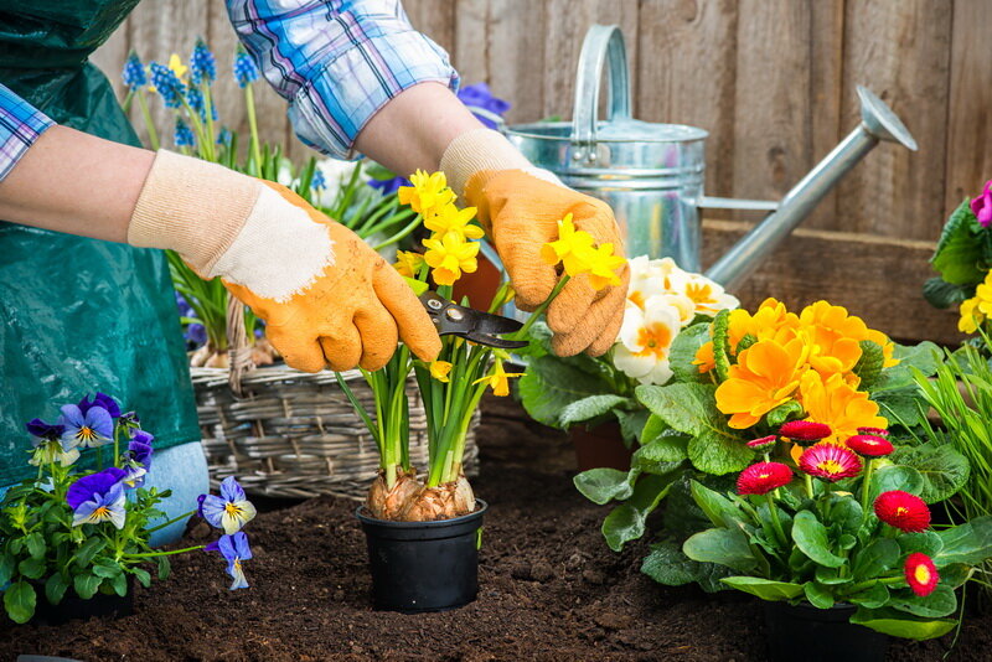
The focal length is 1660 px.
[request] How far apart are the wicker basket at (296, 428) and the glove cuff at (191, 208) in real space, point to point?
(a) 73.9cm
(b) 38.9cm
[reply] b
[request] How long would a straight line from the surface at (764, 543) to the gardening glove at (282, 265) be?
(a) 36.5cm
(b) 72.9cm
(c) 145.7cm
[reply] a
[request] What's the as-the-crow-flies distance from the black plastic pot at (423, 562) to the metal watering can at (676, 166)?
(a) 54.6cm
(b) 111.8cm
[reply] a
[request] Depth-wise, the metal watering can or the glove cuff at (191, 208): which comes first?
(a) the glove cuff
(b) the metal watering can
[reply] a
[request] Which one is more in the foreground, the gardening glove at (282, 265) or the wicker basket?
(a) the wicker basket
(b) the gardening glove
[reply] b
[request] What's the distance from my viewpoint to the black plastic pot at (423, 562)?
(a) 80.8cm
(b) 167.5cm
(c) 56.1cm
(d) 116.3cm
[reply] d
[request] What depth would a depth sensor at the camera report for the surface at (153, 389)?
(a) 86.2cm
(b) 219.3cm
(c) 137.5cm
(d) 349.7cm
[reply] c
[request] What's the straight distance from the surface at (391, 289) over to the surface at (372, 273)? Answer in centimeters.
[reply] 1.6cm.
